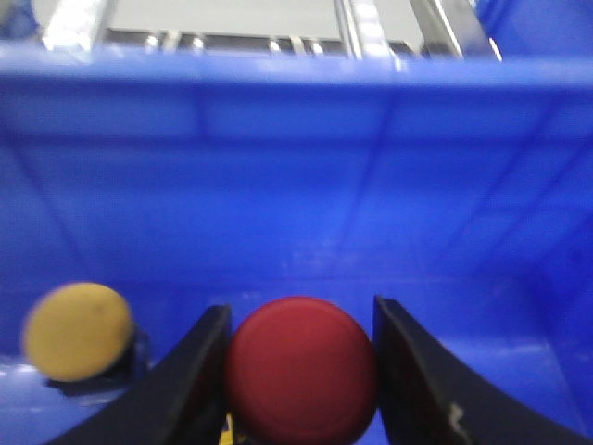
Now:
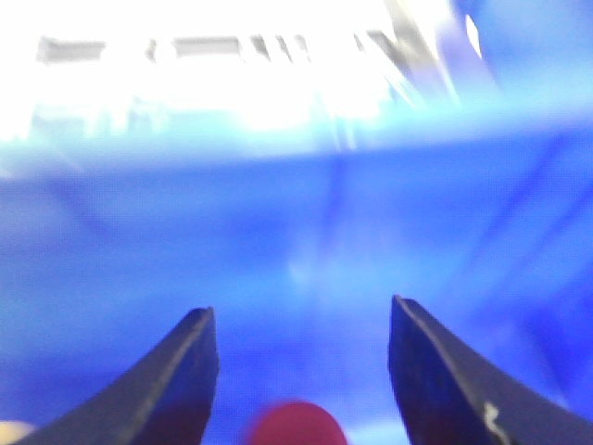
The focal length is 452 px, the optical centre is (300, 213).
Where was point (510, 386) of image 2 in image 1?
on the gripper
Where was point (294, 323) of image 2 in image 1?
[324, 247]
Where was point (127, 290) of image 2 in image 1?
[203, 189]
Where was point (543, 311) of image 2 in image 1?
[537, 264]
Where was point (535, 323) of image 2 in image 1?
[528, 275]
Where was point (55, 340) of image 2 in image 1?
[130, 235]
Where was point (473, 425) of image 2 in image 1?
on the gripper
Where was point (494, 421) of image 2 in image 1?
on the gripper
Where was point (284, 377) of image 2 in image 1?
hidden
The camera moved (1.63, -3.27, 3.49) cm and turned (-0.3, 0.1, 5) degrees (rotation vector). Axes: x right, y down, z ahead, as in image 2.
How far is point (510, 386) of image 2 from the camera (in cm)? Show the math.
Same point in image 1: it moves with the camera, so can't triangulate
Depth by eye ~ 7.6 cm
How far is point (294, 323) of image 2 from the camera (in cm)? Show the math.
Same point in image 1: (324, 247)
Lens distortion: small
Corrected for the turn = (324, 247) rotated by (0.3, -0.1, -5) degrees = (326, 242)
Shift in y = 242 - 323 = -81 px
Pixels from centre = 242 - 213 = 29 px
Depth = (focal length * move down - pixels from centre * move ahead) / shift = (452 * (-3.27) - 29 * 3.49) / (-81) = (-1478.04 - 101.21) / (-81) = -1579.25 / (-81) = 19.5 cm
